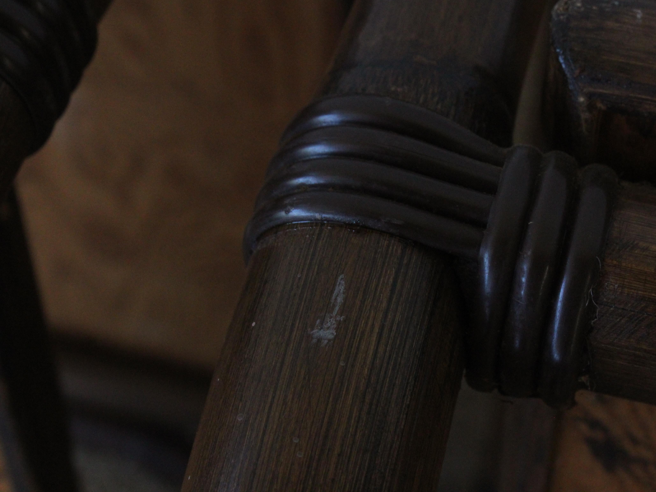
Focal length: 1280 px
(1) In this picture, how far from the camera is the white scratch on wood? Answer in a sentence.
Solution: It's roughly 0.209 m from the lens.
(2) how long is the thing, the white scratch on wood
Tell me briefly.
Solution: around 0.012 m
